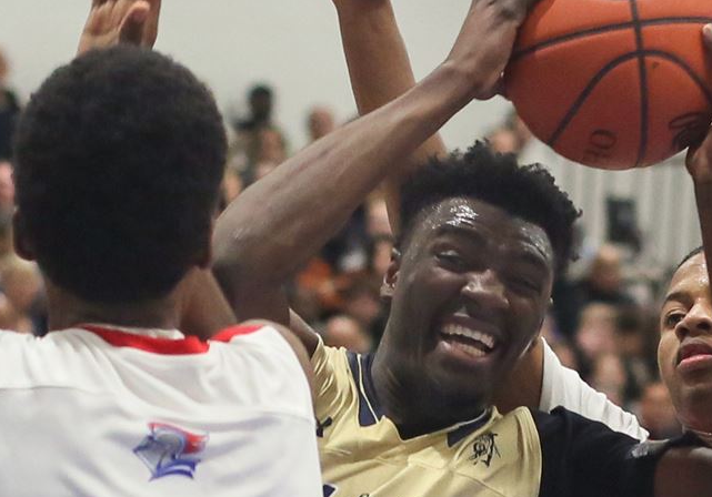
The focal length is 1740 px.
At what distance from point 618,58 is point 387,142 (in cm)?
54

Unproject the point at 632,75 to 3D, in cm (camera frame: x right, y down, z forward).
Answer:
(48, -30, 299)

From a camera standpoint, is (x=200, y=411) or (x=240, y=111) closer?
(x=200, y=411)

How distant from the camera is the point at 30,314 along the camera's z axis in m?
9.47

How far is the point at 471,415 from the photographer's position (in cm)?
326

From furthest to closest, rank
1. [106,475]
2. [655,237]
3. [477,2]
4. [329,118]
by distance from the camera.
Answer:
[655,237]
[329,118]
[477,2]
[106,475]

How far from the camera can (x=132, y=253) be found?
7.62 feet

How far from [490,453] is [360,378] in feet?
0.99

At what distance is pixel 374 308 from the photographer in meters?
10.4

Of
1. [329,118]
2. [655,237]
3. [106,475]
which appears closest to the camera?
[106,475]

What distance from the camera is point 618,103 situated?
3.02 m

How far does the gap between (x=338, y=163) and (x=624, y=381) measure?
8331 millimetres

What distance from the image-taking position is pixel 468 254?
3216mm

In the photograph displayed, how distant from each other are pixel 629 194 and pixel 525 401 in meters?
12.9

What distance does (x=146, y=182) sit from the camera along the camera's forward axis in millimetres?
2298

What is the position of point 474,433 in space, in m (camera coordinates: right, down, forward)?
(0.22, 0.34, 3.24)

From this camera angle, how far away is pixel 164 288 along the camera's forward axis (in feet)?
7.84

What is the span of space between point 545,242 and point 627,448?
413mm

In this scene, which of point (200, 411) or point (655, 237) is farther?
point (655, 237)

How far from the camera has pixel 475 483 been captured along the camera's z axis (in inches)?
123

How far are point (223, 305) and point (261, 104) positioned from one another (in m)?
11.1

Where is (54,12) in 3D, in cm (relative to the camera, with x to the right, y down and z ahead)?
(-240, -188, 1388)

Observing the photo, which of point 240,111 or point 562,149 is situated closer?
point 562,149
